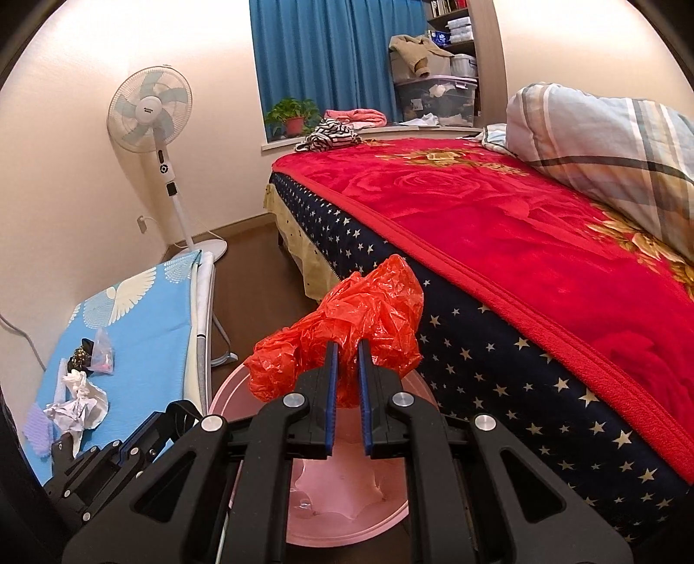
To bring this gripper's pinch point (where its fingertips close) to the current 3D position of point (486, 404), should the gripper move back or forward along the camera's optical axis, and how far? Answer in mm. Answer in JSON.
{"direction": "forward", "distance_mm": 41}

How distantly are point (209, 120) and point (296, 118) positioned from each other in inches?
24.08

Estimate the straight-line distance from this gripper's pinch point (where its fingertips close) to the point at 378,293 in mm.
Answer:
39

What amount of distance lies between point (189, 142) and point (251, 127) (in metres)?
0.375

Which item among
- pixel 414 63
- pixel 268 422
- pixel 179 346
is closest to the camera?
pixel 268 422

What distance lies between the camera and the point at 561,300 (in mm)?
145

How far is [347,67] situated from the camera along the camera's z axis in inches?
68.09

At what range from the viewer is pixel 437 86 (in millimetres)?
1579

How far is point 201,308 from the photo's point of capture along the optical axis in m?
0.399

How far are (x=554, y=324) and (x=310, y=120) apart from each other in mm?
1963

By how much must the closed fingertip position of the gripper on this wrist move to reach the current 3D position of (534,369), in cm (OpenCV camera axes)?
(11.7, 1.6, 0.2)

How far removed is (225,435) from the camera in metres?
0.060

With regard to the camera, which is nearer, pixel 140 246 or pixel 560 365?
pixel 560 365

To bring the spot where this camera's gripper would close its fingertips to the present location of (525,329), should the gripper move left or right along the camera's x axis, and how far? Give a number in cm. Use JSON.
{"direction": "right", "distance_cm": 11.5}

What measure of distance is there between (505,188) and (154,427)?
1.713 ft

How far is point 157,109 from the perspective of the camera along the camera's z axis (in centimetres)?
75.9

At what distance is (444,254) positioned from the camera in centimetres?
22.4

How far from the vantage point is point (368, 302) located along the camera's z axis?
135 mm

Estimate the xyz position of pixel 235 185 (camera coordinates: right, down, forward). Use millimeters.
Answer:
(-659, -591, 1413)

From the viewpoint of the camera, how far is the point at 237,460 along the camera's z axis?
60 millimetres

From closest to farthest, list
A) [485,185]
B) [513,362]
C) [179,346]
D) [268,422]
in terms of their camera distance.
[268,422], [513,362], [179,346], [485,185]

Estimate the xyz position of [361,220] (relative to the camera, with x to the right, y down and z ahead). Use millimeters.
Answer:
(19, -81, 327)

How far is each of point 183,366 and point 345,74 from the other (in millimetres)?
2416

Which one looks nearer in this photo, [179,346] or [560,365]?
[560,365]

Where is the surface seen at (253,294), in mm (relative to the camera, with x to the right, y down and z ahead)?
(-381, 37, 1049)

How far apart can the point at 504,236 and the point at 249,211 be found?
1560 millimetres

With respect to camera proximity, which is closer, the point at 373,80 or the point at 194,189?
the point at 194,189
